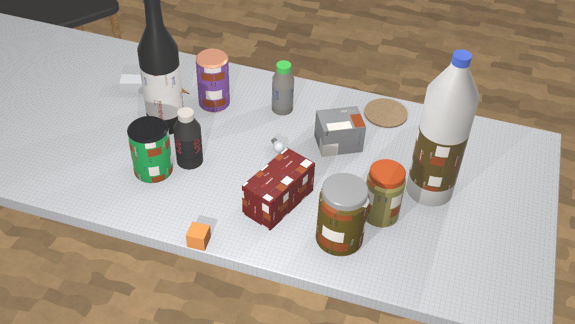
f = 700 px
How far away does the can at pixel (213, 80) sit from the point where this was shot? -> 4.6 ft
How far away does point (399, 123) sit from the point where this was shot? -> 4.8 ft
How far away does point (200, 166) sit from the point where this was shot? -> 4.5 ft
How far away does the bottle at pixel (188, 139) sit from the point where this was shot? -> 4.3 ft
